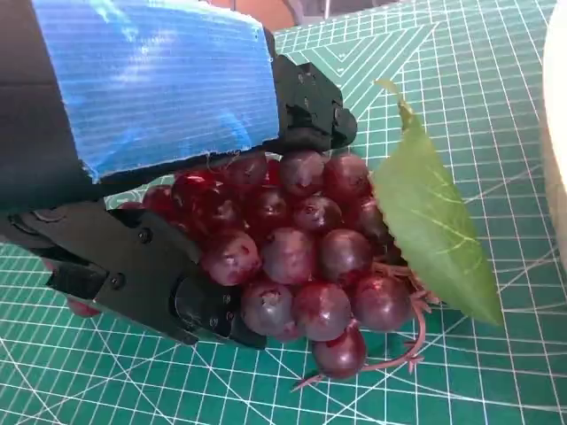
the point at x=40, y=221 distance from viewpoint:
65 millimeters
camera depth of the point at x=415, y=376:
116 millimeters
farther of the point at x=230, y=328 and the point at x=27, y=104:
the point at x=230, y=328
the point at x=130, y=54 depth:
57 millimeters
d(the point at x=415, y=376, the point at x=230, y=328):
66 millimeters
